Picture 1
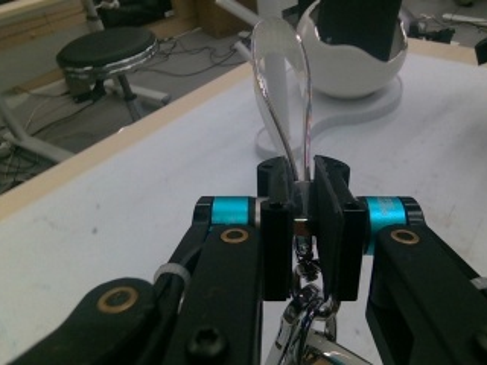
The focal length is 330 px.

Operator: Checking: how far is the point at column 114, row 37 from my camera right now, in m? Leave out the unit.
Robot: 1.137
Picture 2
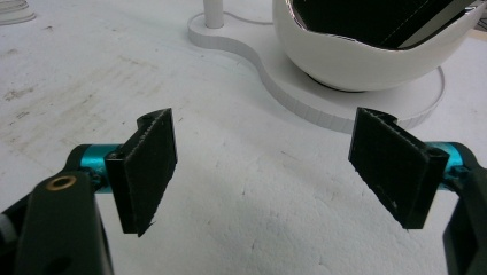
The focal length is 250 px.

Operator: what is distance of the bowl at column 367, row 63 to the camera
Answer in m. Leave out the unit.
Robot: 0.152
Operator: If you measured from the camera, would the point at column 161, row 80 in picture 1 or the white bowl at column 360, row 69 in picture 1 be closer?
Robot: white bowl at column 360, row 69 in picture 1
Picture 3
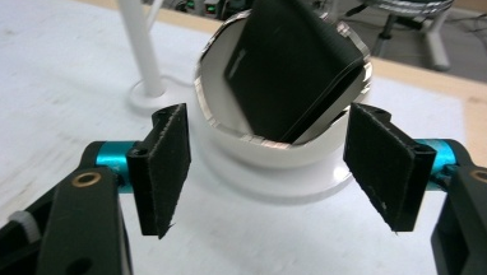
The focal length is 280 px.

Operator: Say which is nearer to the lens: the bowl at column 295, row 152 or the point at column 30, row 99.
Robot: bowl at column 295, row 152
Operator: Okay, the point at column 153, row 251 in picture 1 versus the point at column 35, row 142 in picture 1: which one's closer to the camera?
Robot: point at column 153, row 251 in picture 1
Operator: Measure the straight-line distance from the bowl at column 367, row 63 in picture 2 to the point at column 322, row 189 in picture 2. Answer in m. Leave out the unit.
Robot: 0.084
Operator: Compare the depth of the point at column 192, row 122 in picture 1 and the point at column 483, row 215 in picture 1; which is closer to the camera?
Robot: point at column 483, row 215 in picture 1
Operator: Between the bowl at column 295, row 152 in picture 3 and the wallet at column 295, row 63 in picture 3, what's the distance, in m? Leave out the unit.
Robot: 0.060
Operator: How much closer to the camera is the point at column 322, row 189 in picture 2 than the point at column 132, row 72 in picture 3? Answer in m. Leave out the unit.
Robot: 0.190
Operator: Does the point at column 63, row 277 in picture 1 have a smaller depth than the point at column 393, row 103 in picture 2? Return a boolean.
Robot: False
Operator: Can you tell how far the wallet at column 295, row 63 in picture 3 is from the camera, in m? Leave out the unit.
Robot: 0.185
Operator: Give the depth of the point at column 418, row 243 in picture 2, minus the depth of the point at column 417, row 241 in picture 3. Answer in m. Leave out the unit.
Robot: -0.068
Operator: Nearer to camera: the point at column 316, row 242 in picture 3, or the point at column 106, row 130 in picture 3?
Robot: point at column 316, row 242 in picture 3
